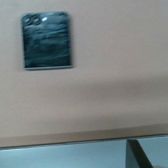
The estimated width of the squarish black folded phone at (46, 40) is 7.5 centimetres.
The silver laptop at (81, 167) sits 36.4 centimetres from the camera.
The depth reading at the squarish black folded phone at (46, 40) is 34.9 centimetres.
